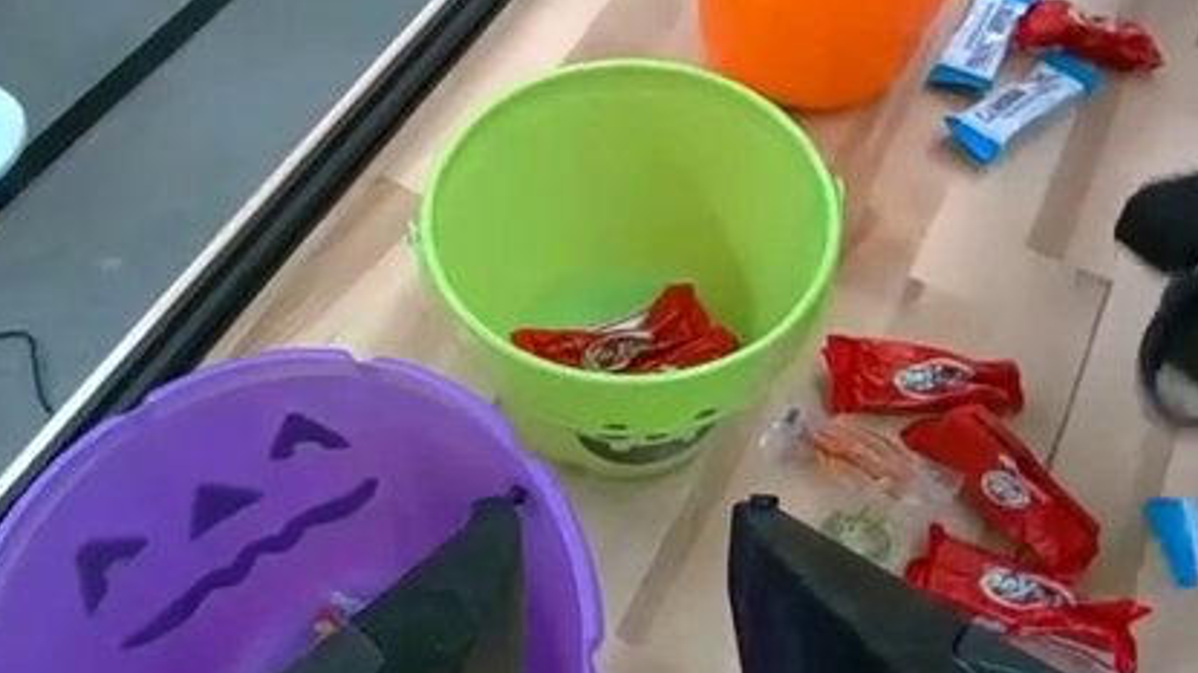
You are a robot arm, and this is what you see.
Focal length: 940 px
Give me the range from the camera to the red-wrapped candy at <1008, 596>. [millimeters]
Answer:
Around 359 mm.
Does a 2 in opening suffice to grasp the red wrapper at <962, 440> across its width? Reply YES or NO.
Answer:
YES
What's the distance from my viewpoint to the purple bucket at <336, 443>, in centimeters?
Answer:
32.1 cm, roughly.
